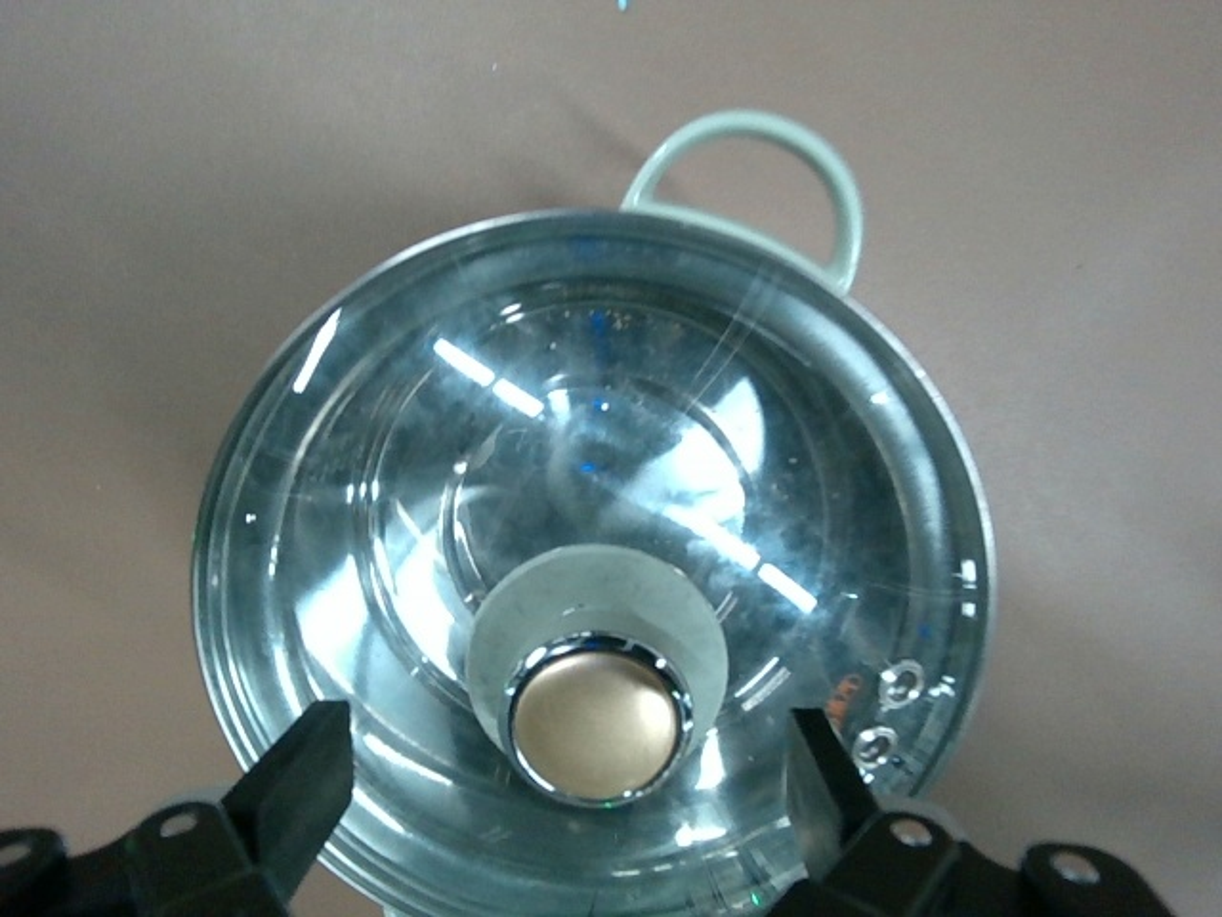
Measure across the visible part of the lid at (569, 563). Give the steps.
True span ≈ 23.0 cm
Endpoints: (195, 566), (989, 561)
Span in pixels = √((989 - 195)² + (566 - 561)²) = 794 px
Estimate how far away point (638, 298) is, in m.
0.222
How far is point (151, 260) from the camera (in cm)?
32.8
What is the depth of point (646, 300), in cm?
22.3
